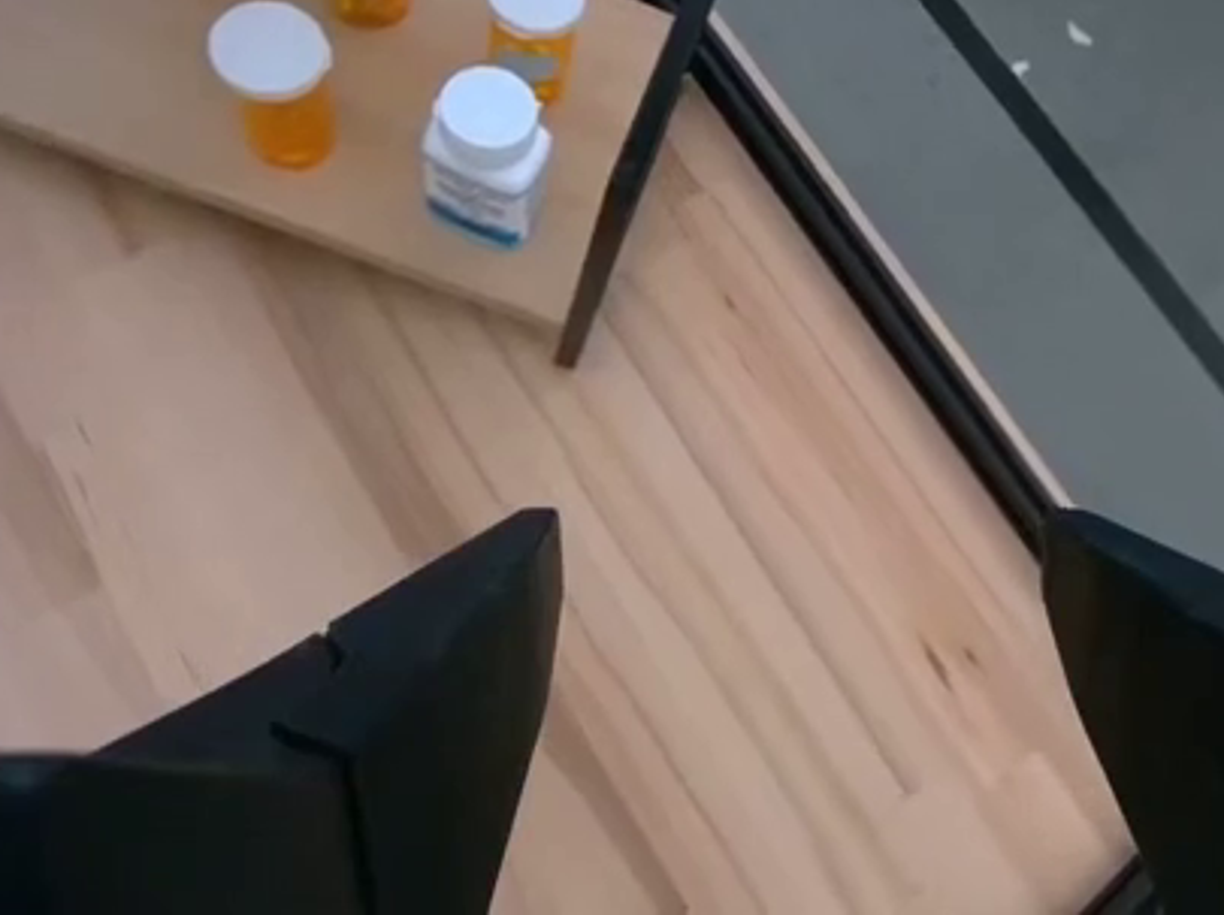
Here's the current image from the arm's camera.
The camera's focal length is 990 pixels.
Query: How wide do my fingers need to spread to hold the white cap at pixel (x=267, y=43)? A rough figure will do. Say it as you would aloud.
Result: forty-eight millimetres
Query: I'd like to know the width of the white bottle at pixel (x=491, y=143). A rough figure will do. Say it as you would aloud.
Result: fifty-one millimetres
